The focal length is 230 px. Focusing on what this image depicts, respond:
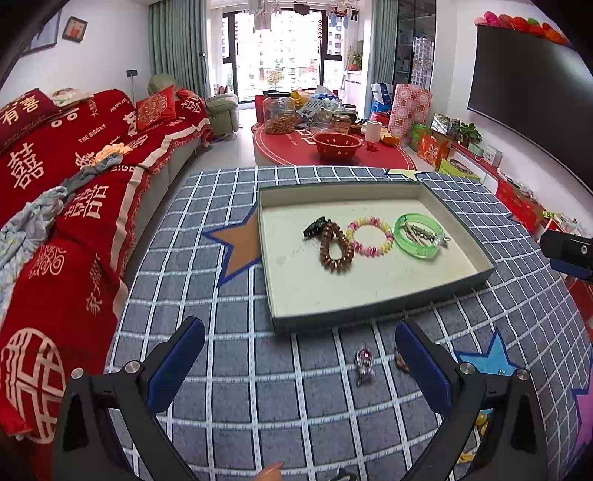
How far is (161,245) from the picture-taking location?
28.1 cm

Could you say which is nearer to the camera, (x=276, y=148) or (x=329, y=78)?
(x=276, y=148)

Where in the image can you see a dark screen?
[526,74]

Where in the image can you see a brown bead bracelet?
(335, 248)

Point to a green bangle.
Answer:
[419, 237]

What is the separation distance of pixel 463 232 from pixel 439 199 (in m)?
0.074

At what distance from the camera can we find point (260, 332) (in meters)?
0.203

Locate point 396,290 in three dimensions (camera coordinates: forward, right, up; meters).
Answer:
(0.234, 0.107, -0.041)

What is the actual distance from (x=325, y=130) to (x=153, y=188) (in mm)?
932

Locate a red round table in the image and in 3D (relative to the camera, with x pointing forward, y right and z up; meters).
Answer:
[289, 150], at (0.849, -0.040, 0.412)

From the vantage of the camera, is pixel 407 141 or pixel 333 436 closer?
pixel 333 436

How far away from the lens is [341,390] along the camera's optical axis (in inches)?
6.48

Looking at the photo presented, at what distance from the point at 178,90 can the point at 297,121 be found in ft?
6.107

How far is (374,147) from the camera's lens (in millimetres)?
867

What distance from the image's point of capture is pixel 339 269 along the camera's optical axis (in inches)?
9.97

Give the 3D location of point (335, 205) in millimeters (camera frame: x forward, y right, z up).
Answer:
(344, 56, 73)

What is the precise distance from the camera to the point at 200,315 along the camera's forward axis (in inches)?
8.39

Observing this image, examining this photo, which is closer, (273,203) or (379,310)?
(379,310)

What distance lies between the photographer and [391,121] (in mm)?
2127

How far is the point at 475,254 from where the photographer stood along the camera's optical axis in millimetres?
258

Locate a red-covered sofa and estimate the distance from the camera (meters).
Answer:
(114, 212), 0.657 meters

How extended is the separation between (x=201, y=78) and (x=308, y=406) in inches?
136.92

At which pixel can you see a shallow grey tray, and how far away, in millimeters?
(378, 307), 196 millimeters
